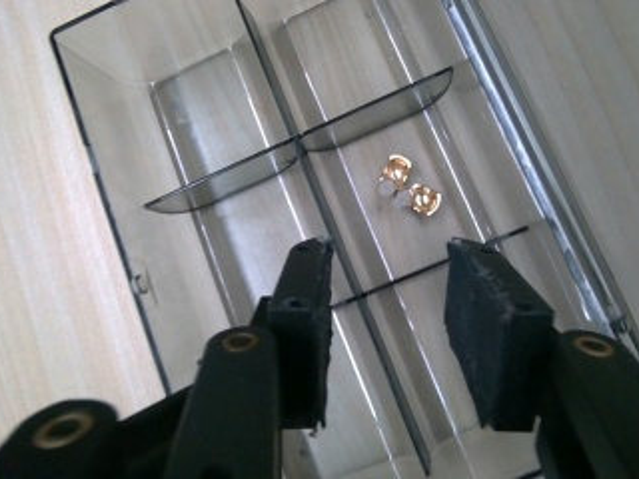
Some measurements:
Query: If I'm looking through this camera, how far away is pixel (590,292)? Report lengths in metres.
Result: 0.112
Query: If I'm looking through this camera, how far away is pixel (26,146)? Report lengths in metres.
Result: 0.202
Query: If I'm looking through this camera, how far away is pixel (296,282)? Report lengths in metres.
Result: 0.082
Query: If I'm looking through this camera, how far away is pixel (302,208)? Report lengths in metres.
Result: 0.174
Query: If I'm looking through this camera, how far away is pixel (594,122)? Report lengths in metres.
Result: 0.155
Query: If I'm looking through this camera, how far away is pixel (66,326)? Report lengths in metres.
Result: 0.191
